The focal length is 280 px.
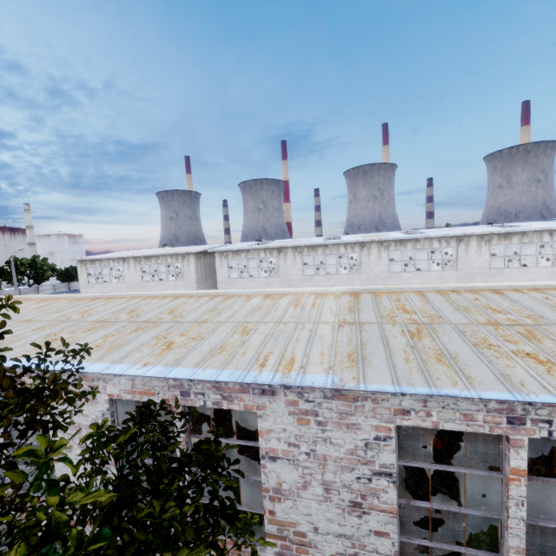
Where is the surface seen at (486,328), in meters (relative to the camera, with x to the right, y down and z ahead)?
(4.94, 1.21, 6.59)

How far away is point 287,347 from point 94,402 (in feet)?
15.9

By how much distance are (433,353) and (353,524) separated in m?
3.66

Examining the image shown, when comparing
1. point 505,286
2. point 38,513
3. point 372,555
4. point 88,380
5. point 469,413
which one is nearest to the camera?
point 38,513

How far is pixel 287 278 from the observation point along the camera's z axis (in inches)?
1107

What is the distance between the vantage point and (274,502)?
5719mm

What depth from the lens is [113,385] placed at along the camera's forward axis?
6.47 m

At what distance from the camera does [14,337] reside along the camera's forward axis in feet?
29.6

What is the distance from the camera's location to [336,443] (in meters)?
5.25

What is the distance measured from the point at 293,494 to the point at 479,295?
26.1 feet

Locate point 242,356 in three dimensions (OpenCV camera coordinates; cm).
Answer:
(-80, 179, 633)

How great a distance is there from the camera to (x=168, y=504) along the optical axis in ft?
6.03

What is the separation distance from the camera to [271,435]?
5574 millimetres

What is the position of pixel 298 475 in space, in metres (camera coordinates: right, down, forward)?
(0.41, 3.92, 5.52)

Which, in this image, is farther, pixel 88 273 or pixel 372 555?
pixel 88 273

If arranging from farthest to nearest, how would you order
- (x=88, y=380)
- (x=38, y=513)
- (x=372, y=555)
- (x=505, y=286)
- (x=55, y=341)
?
(x=505, y=286), (x=55, y=341), (x=88, y=380), (x=372, y=555), (x=38, y=513)

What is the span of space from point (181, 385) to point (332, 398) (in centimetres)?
321

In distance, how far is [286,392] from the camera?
17.7 feet

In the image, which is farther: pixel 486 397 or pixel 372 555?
pixel 372 555

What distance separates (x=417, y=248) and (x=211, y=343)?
75.8 ft

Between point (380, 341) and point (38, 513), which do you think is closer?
point (38, 513)

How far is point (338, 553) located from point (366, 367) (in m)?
3.72

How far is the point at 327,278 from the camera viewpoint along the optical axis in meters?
27.1
